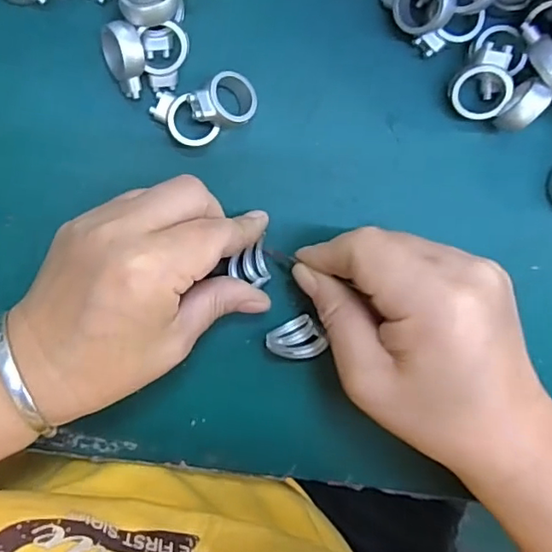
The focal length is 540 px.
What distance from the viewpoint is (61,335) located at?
20.0 centimetres

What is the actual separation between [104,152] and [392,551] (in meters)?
0.331

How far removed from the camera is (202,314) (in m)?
0.238

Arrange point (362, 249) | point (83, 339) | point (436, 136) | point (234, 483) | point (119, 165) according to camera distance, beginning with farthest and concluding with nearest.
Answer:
1. point (234, 483)
2. point (436, 136)
3. point (119, 165)
4. point (362, 249)
5. point (83, 339)

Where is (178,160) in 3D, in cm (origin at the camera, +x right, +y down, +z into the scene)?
(-4.7, -5.7, 25.2)

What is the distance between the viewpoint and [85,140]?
0.792 feet

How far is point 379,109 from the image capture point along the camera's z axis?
26.5 cm

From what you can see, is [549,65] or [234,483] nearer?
[549,65]

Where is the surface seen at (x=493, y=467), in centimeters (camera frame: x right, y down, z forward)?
(7.8, 6.9, 22.4)

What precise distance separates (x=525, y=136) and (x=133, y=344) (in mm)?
214

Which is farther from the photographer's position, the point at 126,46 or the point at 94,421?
the point at 94,421

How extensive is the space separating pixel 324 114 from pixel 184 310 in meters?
0.116

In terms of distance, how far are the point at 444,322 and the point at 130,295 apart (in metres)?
0.112

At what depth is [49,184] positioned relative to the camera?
0.244 metres

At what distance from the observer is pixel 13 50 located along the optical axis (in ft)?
0.762

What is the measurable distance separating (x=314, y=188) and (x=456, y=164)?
2.80 inches

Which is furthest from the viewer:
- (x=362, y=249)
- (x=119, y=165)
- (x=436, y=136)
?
(x=436, y=136)

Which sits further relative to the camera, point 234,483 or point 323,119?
point 234,483

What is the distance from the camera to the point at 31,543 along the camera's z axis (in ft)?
0.613

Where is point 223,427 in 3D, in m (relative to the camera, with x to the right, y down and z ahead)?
(-0.028, 0.074, 0.278)

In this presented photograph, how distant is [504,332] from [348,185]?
95 millimetres

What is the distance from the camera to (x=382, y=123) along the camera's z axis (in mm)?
267

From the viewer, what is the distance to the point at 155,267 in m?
0.195
